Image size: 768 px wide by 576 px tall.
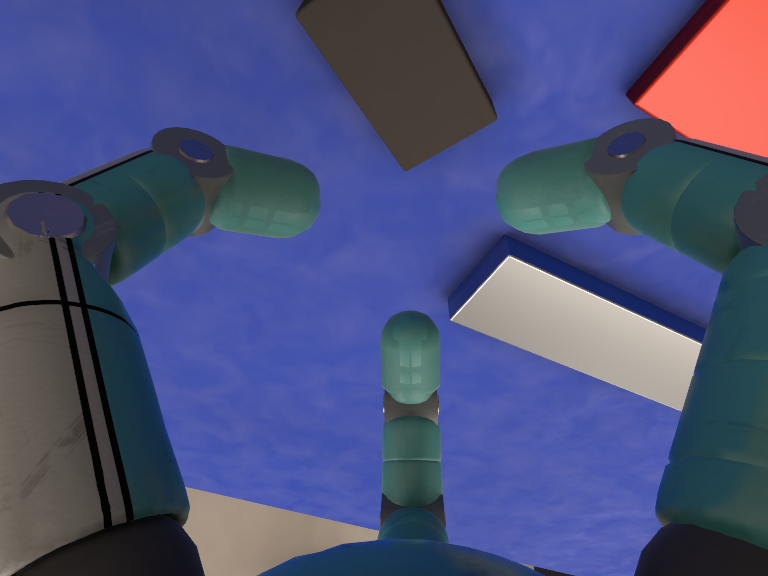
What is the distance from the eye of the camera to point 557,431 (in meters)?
0.52

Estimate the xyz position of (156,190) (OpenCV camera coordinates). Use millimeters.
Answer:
(-40, -17, 84)

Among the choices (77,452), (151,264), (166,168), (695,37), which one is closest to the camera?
(77,452)

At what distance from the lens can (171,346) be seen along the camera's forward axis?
438 mm

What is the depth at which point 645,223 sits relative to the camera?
8.5cm

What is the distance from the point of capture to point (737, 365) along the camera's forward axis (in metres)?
0.06

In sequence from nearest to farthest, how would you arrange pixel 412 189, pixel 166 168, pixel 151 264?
pixel 166 168, pixel 412 189, pixel 151 264

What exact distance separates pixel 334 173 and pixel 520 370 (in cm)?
25.8

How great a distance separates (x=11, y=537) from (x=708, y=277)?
425 millimetres

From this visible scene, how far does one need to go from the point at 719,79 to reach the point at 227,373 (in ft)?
1.42

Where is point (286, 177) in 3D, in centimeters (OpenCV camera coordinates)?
(-2.1, -2.4, 10.5)

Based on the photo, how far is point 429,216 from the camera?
1.091 feet

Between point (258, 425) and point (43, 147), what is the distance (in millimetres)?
336

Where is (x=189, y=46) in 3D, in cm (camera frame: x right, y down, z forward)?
(-10.6, -13.1, 26.1)

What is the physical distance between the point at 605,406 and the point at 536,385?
0.08m

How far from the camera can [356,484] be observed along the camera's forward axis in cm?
62.0

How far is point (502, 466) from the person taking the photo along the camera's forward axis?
575 millimetres

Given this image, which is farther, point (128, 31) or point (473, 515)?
point (473, 515)

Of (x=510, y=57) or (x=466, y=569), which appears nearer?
(x=466, y=569)

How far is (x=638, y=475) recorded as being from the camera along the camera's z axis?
0.58m

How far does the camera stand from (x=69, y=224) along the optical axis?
69 millimetres

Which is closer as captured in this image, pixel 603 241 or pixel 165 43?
pixel 165 43

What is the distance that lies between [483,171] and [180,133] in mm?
239
